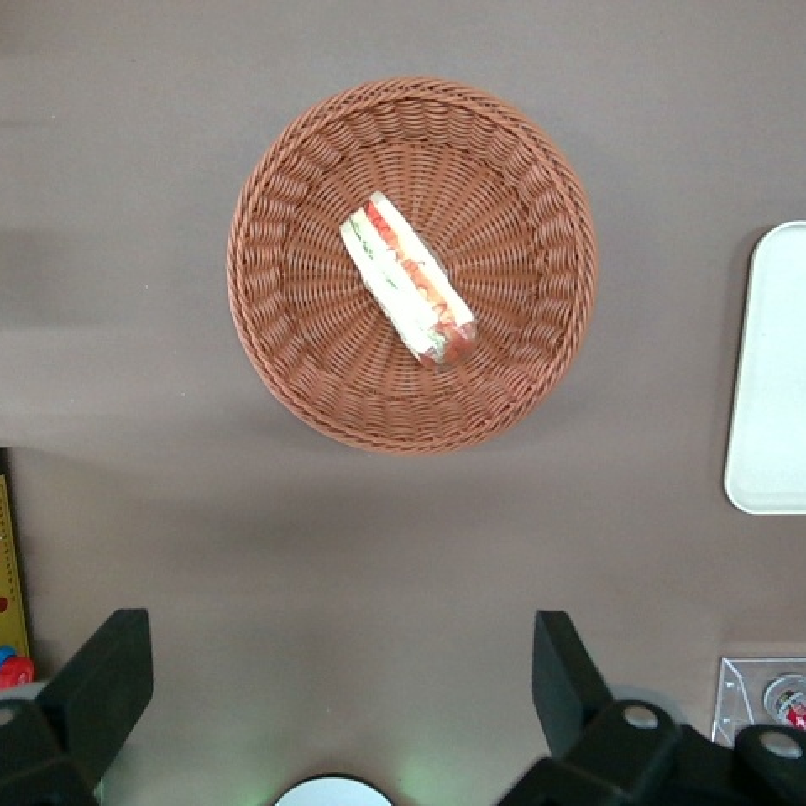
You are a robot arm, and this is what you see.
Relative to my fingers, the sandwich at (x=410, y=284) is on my right.
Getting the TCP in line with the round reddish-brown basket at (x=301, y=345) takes 6.8 centimetres left and 4.2 centimetres up.
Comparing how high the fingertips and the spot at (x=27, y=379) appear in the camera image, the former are lower.
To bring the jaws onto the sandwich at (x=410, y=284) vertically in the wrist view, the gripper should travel 9.1 centimetres up.
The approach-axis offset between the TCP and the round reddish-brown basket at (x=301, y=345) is 42.0 centimetres.
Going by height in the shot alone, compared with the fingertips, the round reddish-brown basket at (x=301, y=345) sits higher.
